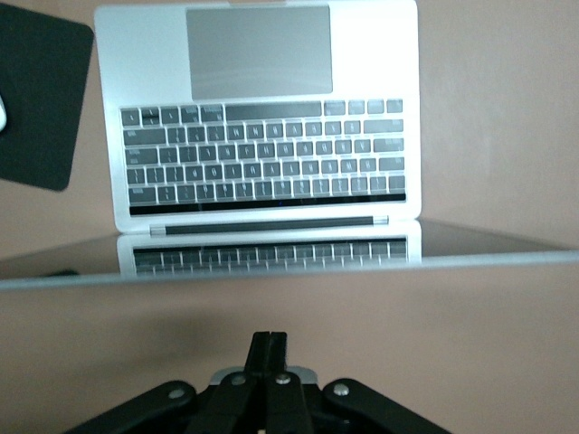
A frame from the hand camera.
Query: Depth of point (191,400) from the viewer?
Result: 10.8 cm from the camera.
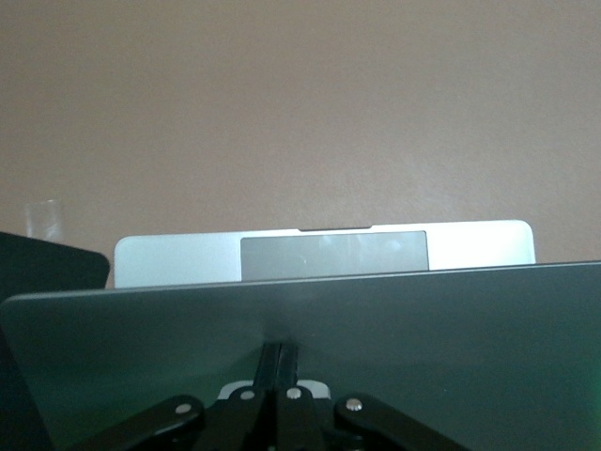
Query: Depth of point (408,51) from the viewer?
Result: 28.9 cm from the camera.
